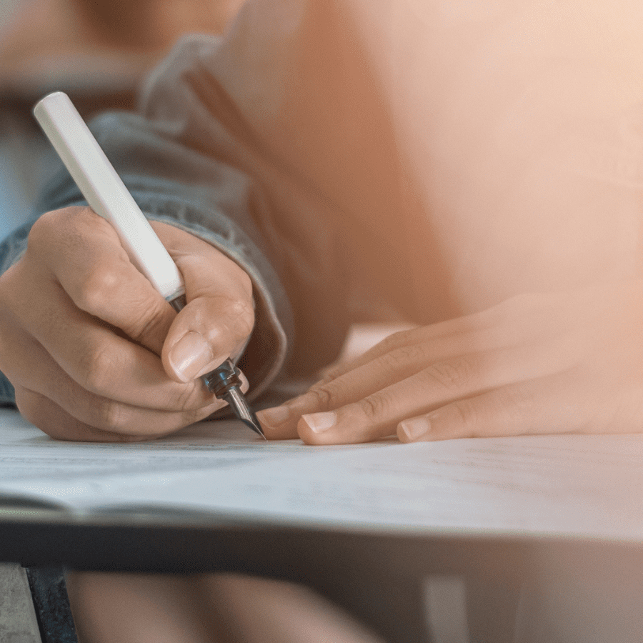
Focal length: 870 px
What is the Euclidean distance between the white pen near (129,226) and the metal pen nib near (232,394)? (Unit: metres) Roughly is fine. Digits only. -> 0.06
Can you tell me which is farther away, the spot at pixel (77,245) or the spot at pixel (626,218)? -> spot at pixel (626,218)
depth of the metal pen nib near (232,394)
(Unit: metres) Roughly is fine. Digits only. -> 0.27
Compute the depth of the white pen near (129,226) in camera coordinates. (Unit: metres) Roughly is fine. Digits only. -> 0.28
